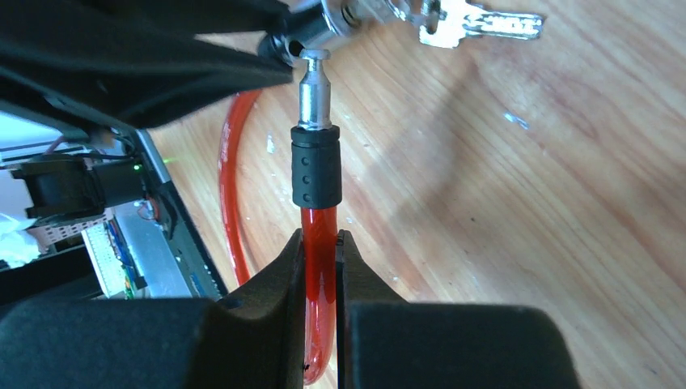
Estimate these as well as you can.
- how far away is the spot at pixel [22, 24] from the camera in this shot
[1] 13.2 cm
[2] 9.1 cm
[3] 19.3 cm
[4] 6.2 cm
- 2
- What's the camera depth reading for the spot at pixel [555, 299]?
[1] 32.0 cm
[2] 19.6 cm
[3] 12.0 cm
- 3
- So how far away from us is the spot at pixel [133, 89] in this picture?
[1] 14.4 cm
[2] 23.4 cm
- 1
